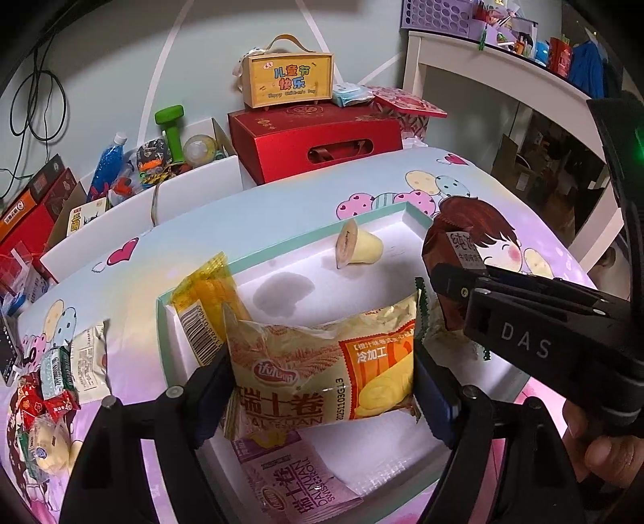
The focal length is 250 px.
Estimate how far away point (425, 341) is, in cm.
19.7
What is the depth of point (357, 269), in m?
0.248
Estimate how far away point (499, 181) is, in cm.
124.1
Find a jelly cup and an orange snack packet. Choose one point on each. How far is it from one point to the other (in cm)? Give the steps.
Jelly cup: pixel (358, 246), depth: about 22.2 cm
Orange snack packet: pixel (205, 302), depth: about 16.4 cm
Offset across the image: about 12.6 cm
Depth offset = 22.2 - 16.4 = 5.8 cm
Distance = sqrt(offset across the image^2 + depth offset^2) = sqrt(12.6^2 + 5.8^2) = 13.9 cm
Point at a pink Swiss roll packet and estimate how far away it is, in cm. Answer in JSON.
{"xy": [293, 479], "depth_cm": 10.7}
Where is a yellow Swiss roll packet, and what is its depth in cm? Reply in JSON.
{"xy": [326, 362], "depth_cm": 8.9}
